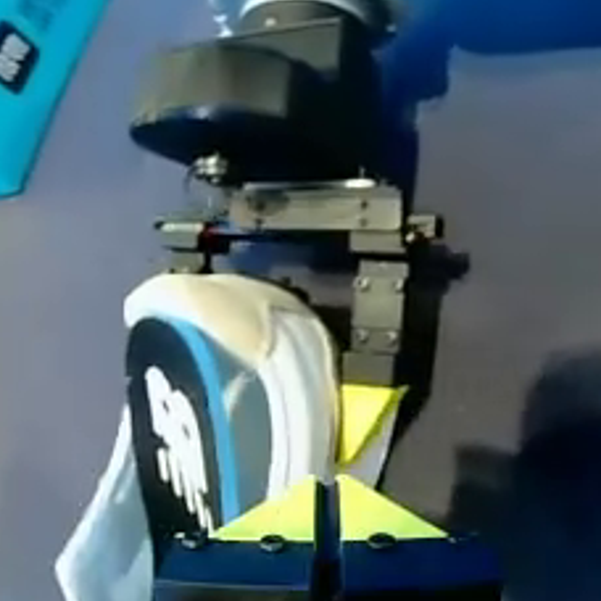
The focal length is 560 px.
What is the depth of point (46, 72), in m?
0.455
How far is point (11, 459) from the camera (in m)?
0.338
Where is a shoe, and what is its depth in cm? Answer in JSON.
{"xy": [233, 359], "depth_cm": 16.9}
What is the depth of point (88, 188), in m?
0.403
